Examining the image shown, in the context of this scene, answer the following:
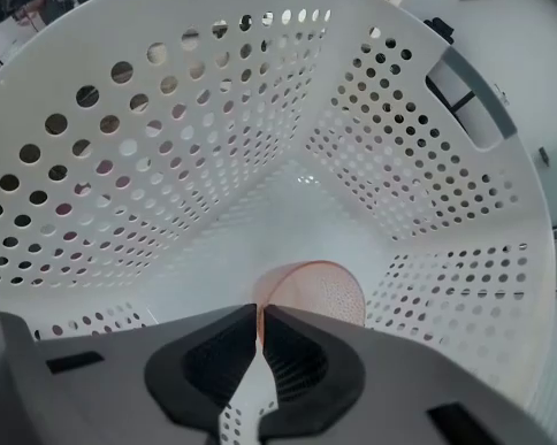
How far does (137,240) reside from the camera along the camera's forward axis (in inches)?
4.92

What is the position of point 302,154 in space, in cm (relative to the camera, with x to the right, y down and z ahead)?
(3.6, -10.0, 24.7)

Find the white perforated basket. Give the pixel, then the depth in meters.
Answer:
(184, 127), 0.091 meters

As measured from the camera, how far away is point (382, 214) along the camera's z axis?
0.227m

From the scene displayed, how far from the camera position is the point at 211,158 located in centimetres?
13.0

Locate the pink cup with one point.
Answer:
(315, 284)

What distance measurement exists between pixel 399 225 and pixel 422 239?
0.116 ft

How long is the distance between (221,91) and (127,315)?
0.232 metres

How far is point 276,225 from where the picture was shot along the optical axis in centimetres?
23.2

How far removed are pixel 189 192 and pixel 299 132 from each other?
0.511 feet

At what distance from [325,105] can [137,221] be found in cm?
21.9

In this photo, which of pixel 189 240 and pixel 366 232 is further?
pixel 366 232

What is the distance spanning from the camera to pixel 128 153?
0.238 feet

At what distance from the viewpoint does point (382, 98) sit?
0.130 metres

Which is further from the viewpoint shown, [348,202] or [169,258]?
[348,202]

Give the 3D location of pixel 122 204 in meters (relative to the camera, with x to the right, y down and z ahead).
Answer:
(-0.104, -0.013, 0.091)

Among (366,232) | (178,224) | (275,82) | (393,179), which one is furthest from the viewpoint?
(366,232)

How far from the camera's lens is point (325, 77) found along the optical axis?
14.1 cm

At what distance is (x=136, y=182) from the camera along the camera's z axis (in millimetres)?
90
